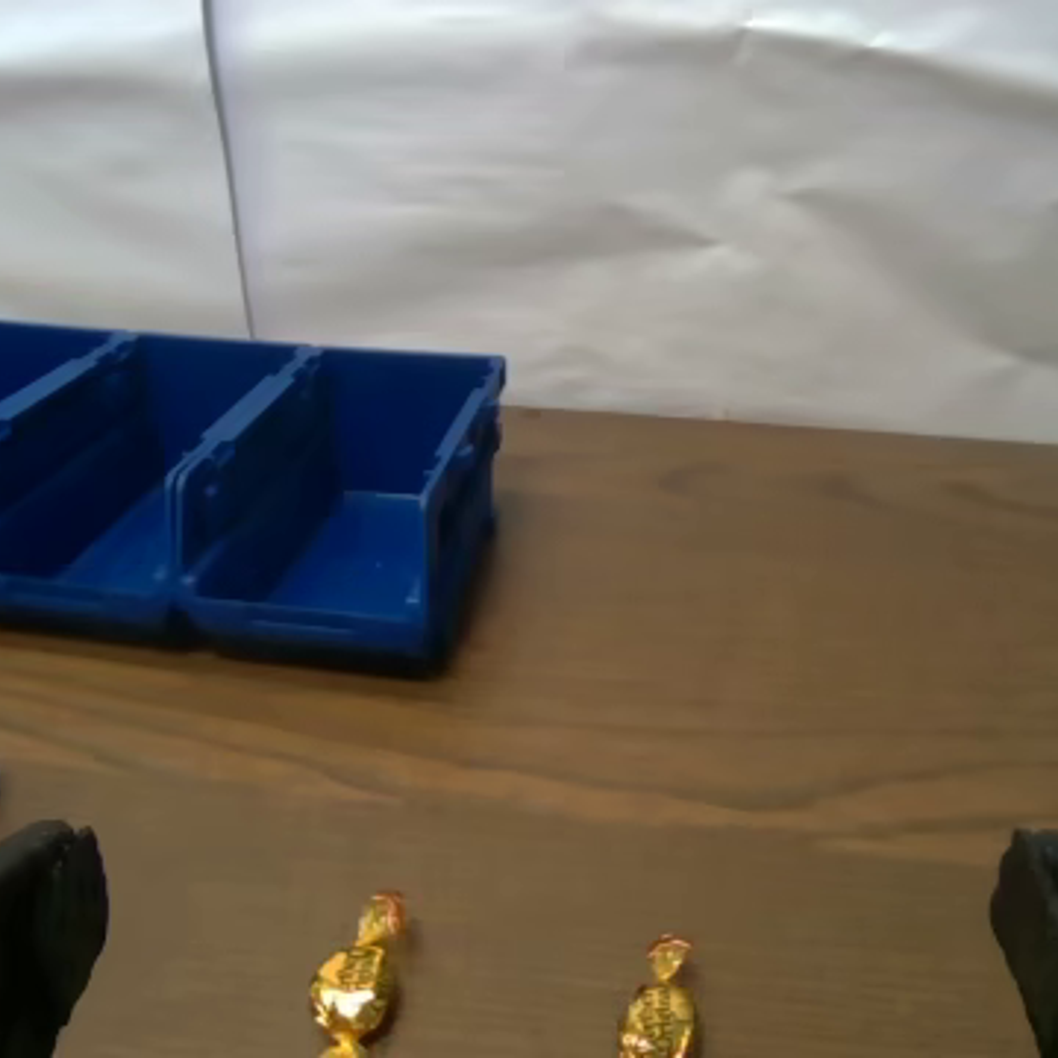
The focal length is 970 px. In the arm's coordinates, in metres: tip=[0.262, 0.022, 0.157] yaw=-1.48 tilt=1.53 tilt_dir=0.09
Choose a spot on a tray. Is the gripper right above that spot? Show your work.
Tray: pixel (110, 486)
Spot straight below the gripper: below the picture
Gap right in the picture ≈ -0.227 m
Gap up in the picture ≈ 0.343 m
Picture right, in the arm's axes = (cos(yaw), sin(yaw)) = (cos(-1.48), sin(-1.48)) = (0.091, -0.996)
Picture up, in the arm's axes = (-sin(yaw), cos(yaw)) = (0.996, 0.091)
Move = gap right × picture right + gap up × picture up = -0.227 × (0.091, -0.996) + 0.343 × (0.996, 0.091) = (0.321, 0.257) m
New position = tip + move = (0.262, 0.022) + (0.321, 0.257) = (0.583, 0.279) m
Distance to move = √(0.321² + 0.257²) = 0.411 m
Lined up (within 0.02 m)? 0.411 ≥ 0.02, so no
